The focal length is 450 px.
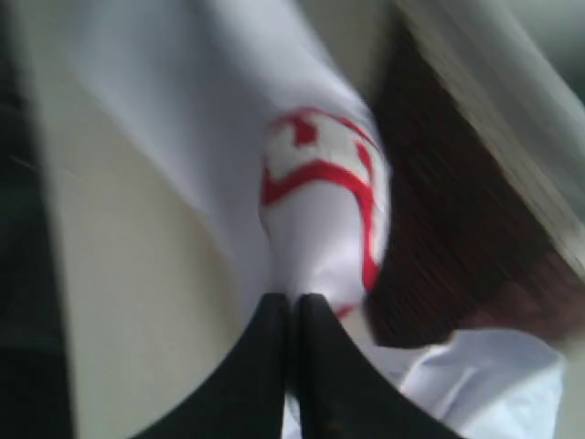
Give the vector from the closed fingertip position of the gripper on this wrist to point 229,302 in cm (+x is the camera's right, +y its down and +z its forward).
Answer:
(-7.5, 9.2, 44.0)

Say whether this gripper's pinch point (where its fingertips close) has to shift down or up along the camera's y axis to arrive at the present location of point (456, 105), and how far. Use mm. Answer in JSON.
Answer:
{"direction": "up", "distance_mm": 110}

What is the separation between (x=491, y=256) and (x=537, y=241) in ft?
0.165

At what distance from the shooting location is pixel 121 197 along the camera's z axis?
60.8cm

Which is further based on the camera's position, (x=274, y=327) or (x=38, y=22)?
(x=38, y=22)

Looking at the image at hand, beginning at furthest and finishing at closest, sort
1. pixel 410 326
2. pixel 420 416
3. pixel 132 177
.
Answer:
pixel 132 177, pixel 410 326, pixel 420 416

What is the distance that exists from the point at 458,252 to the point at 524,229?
8.1cm

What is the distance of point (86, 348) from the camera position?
503 mm

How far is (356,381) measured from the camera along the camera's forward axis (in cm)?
7.7

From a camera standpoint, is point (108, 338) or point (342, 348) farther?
point (108, 338)

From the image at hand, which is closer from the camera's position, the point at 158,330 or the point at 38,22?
the point at 158,330

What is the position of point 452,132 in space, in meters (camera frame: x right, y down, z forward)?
(0.131, -0.057, 0.368)

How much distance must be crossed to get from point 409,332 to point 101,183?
17.24 inches

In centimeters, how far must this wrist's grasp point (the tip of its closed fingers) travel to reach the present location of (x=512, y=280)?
27.9

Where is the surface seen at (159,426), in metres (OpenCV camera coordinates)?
(-0.018, 0.031, 0.062)

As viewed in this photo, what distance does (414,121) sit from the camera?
412mm

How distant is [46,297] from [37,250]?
6.4 cm

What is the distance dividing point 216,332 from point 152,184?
0.745 feet

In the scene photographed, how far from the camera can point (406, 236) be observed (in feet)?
1.511

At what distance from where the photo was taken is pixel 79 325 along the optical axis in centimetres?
51.5

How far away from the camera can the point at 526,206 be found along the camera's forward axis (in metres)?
0.313

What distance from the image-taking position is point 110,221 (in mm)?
587

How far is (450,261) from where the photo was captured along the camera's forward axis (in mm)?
407

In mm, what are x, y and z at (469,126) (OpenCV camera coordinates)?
(139, -59, 353)

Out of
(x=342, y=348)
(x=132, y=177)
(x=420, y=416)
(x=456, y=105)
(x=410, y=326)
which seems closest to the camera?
(x=420, y=416)

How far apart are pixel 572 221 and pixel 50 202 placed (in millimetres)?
584

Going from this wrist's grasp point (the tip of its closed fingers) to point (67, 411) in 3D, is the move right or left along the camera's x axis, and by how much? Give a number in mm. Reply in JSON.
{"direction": "left", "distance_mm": 233}
